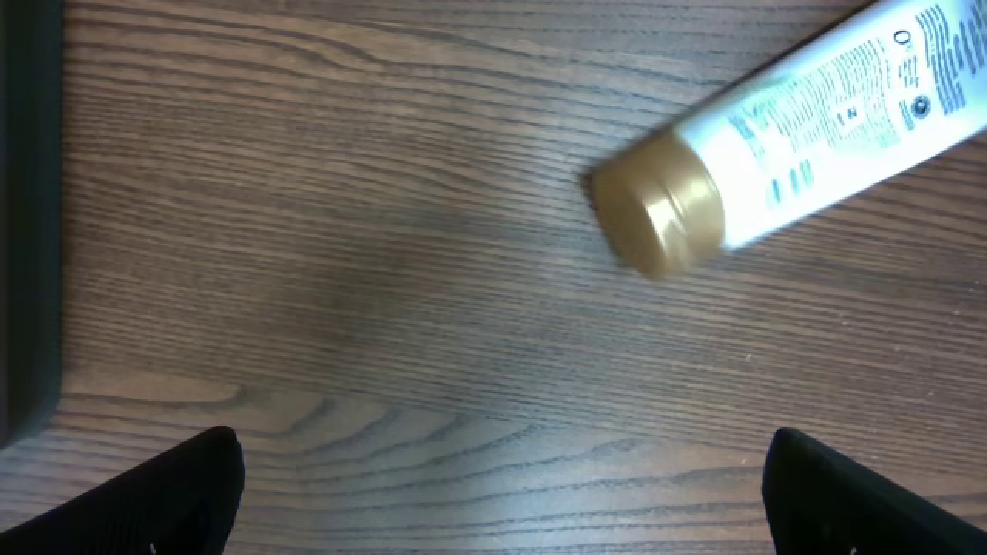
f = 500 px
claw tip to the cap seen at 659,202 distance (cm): 12
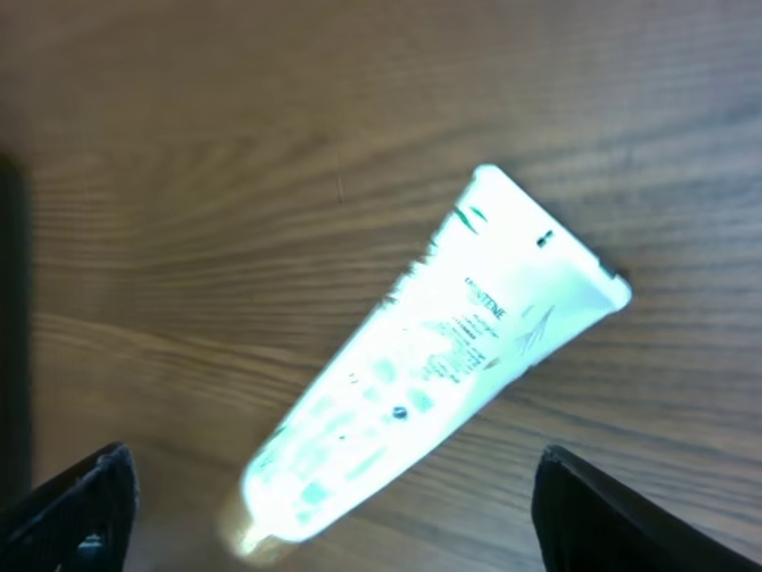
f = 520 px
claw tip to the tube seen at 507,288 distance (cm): 14
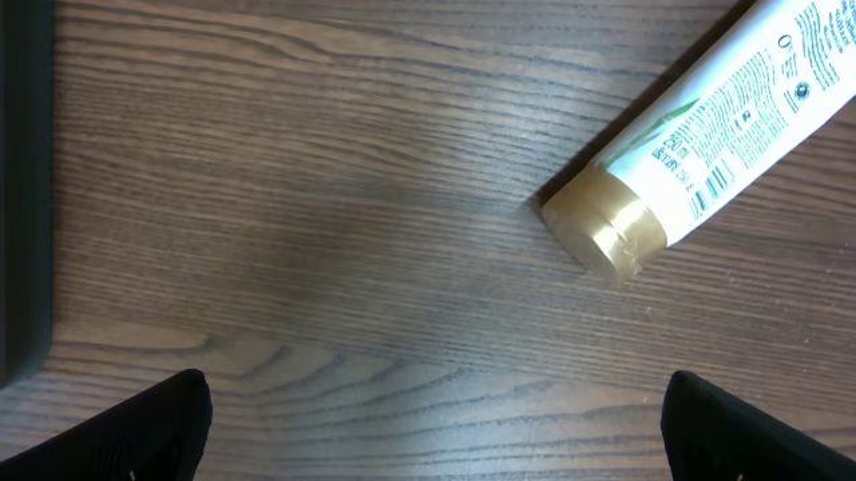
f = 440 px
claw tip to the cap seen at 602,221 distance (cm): 11
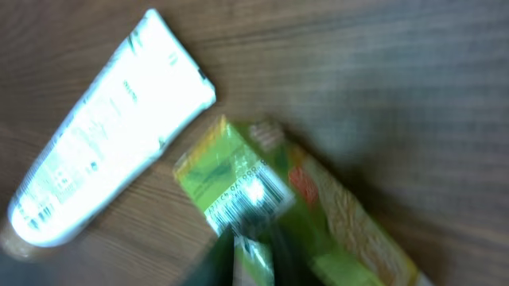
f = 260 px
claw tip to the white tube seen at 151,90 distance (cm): 11
